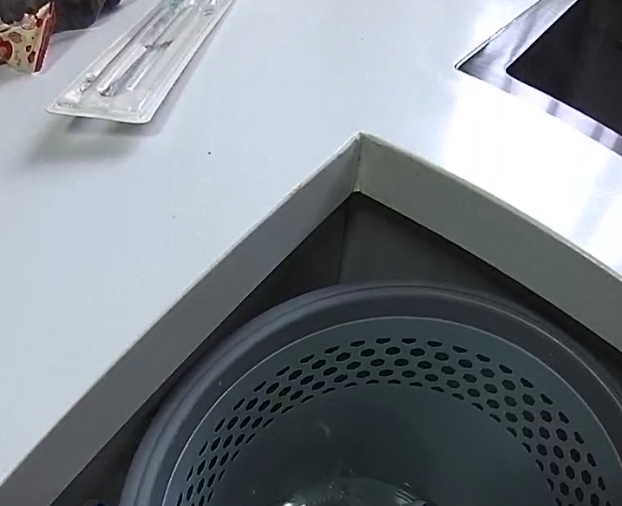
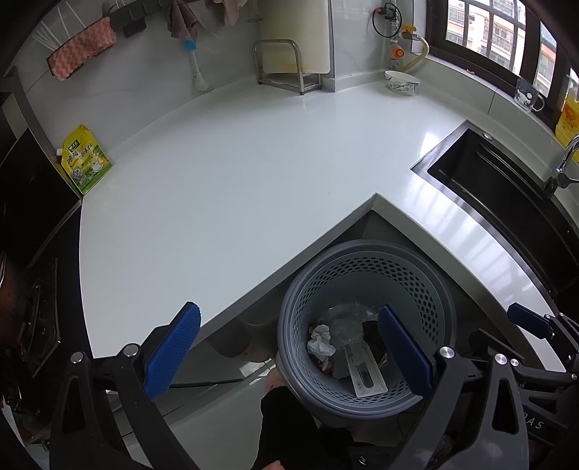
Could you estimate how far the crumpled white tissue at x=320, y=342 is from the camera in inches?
15.6in
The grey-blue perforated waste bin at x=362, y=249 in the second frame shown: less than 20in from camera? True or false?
true
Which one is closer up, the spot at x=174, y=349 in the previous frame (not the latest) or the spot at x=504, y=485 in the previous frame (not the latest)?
the spot at x=174, y=349 in the previous frame (not the latest)
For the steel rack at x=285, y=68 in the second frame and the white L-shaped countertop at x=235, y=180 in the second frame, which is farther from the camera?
the steel rack
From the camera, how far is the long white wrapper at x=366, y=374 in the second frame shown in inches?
13.0in
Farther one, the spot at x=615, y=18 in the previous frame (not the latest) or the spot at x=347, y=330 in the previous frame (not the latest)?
the spot at x=615, y=18 in the previous frame (not the latest)
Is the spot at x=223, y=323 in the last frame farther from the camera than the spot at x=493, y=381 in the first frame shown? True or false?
false
